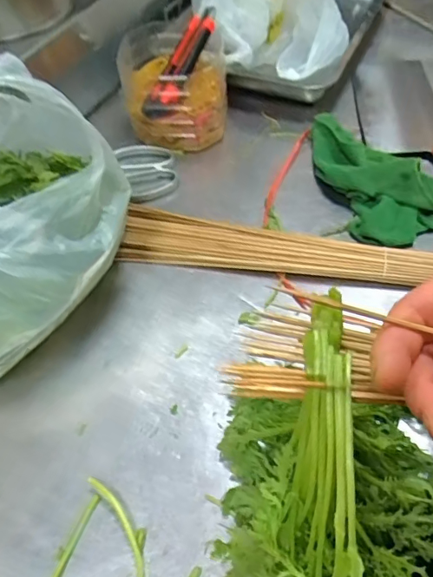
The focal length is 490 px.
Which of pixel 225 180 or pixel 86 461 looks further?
pixel 225 180

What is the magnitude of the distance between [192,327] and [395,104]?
0.601 metres

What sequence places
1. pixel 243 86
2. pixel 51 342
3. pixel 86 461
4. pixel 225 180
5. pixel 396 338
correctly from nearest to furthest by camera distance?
pixel 396 338 < pixel 86 461 < pixel 51 342 < pixel 225 180 < pixel 243 86

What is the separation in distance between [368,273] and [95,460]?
1.038 feet

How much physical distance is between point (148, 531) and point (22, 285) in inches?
8.83

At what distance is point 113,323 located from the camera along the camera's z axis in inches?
20.78

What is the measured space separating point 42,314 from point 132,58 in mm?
396

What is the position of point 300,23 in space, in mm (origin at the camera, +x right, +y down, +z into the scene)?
(143, -445, 847)

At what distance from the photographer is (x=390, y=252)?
49.6 cm

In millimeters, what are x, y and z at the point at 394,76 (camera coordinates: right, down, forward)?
(285, -338, 788)

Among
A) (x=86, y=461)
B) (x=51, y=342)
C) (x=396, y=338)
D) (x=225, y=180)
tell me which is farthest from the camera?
(x=225, y=180)

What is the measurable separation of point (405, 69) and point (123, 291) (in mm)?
568

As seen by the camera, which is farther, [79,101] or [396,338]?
[79,101]

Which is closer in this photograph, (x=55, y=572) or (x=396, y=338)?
(x=396, y=338)

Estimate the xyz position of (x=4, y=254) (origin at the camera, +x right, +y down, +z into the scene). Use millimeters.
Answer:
(-168, -26, 411)

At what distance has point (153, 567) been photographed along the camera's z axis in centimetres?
36.9

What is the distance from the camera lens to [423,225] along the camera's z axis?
20.96 inches

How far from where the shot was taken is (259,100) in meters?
0.762

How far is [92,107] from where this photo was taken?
80.3 cm

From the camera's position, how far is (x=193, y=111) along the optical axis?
2.133ft

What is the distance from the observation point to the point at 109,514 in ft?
1.308

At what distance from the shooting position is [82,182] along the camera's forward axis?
44.7 cm

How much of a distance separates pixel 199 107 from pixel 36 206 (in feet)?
0.991
